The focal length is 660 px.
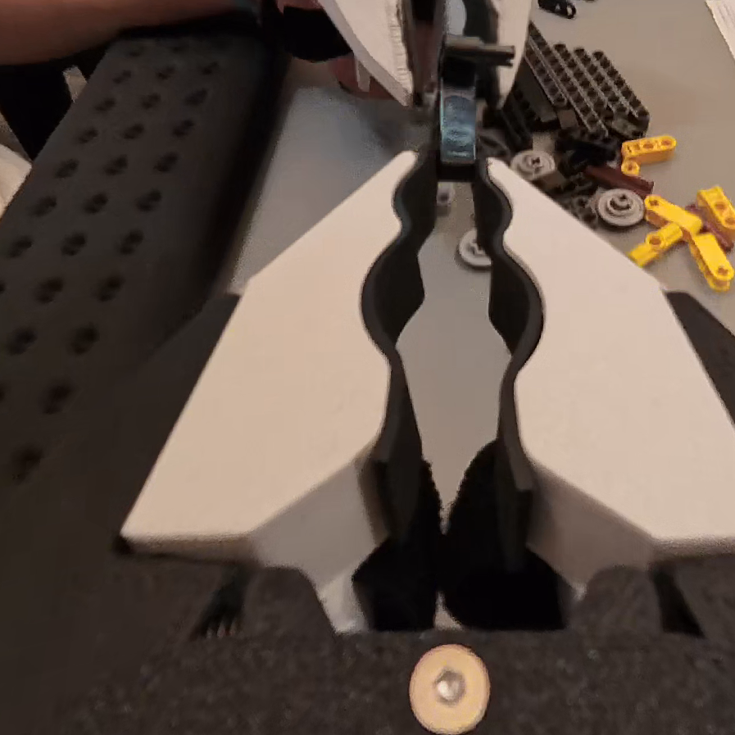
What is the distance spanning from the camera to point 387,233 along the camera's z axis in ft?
0.346

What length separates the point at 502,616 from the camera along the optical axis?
194mm

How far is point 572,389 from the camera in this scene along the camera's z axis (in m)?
0.079

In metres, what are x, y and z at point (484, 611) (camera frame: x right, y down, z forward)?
(0.034, 0.063, 0.196)

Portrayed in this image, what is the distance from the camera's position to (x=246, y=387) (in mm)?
85

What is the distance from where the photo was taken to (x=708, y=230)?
23.3 cm

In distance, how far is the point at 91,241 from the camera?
0.268 metres

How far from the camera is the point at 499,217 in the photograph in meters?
0.110

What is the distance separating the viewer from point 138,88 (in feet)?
1.031

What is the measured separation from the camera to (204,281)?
266 mm

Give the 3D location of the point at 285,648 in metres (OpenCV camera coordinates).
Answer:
(-0.006, 0.021, 0.059)
